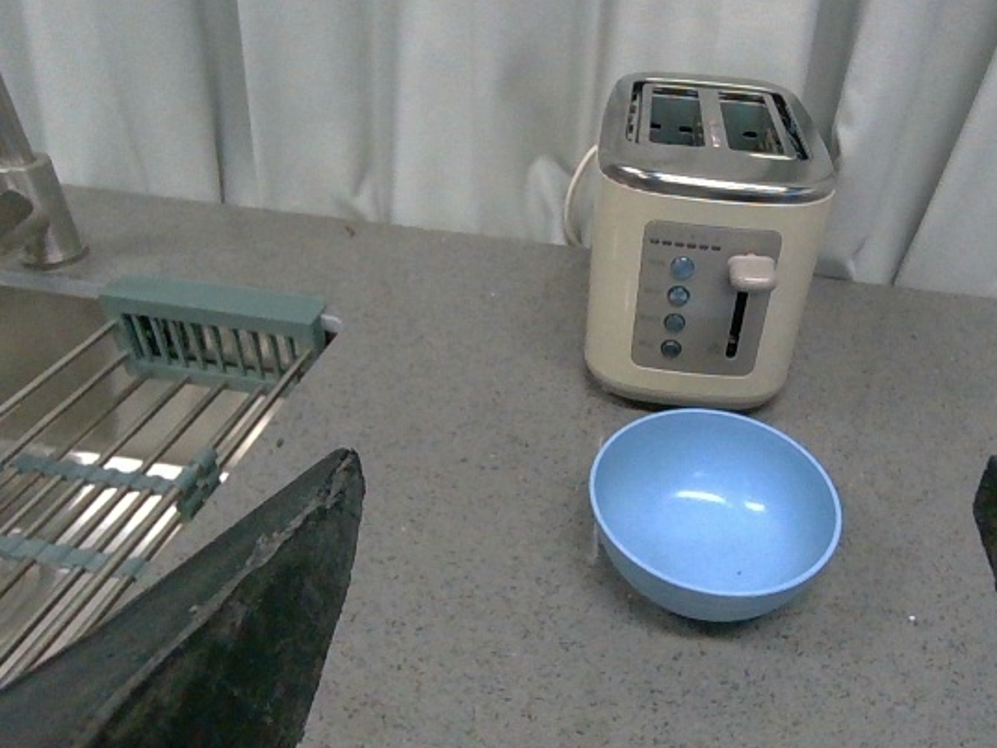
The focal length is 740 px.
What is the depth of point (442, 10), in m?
0.657
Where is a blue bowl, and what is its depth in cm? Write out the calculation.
Position in the image: (715, 511)
Opposite edges: (627, 426), (797, 595)
Span in the image = √((797 - 627)² + (595 - 426)²) = 240 px
Physical span ≈ 13.5 cm
Depth = focal length × physical span / span in the image = 740 × 13.5 / 240 = 41.6 cm
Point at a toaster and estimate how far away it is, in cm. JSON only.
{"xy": [715, 240], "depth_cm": 45.2}
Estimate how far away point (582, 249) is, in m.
0.754
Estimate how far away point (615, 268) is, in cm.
48.1
